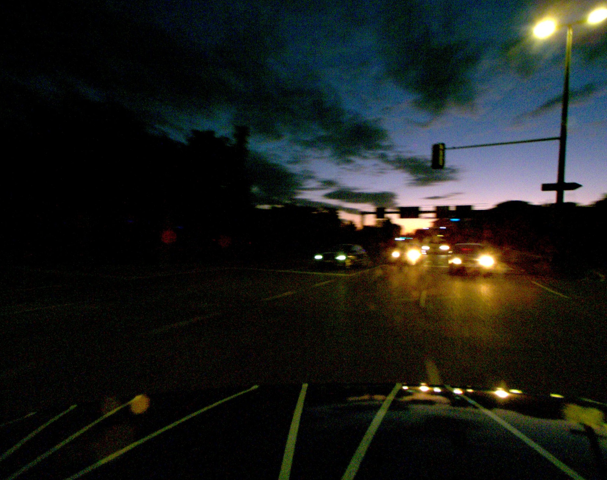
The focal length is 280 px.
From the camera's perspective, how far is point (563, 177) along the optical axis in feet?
39.8

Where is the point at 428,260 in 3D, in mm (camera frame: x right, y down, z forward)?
(11140, 1806, 24281)

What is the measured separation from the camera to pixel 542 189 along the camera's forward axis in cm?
1247

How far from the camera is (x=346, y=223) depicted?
4903cm

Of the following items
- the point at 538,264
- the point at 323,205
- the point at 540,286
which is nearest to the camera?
the point at 540,286

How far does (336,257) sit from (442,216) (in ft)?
140

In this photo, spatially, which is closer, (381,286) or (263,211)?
(381,286)

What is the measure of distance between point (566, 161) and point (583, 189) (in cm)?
141

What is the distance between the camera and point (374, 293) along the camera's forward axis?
8.93m

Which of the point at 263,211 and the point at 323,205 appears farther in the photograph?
the point at 323,205

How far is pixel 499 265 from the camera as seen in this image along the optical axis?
19371 millimetres

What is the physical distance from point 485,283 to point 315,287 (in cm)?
687

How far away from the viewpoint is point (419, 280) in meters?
12.0

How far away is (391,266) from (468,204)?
38923 mm

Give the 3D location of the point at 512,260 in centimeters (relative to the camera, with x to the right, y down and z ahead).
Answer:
(1539, 150, 2010)

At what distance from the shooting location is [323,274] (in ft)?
46.1

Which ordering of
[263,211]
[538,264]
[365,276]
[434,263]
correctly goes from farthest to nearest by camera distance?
1. [263,211]
2. [434,263]
3. [538,264]
4. [365,276]

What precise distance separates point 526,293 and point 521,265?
10377 mm

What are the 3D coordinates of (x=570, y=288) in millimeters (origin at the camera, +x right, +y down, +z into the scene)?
(9792, 1744, 9946)

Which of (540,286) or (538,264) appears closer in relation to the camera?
(540,286)

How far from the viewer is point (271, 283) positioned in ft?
36.4

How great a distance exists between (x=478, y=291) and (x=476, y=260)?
3937 mm

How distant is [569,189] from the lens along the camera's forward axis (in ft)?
40.1
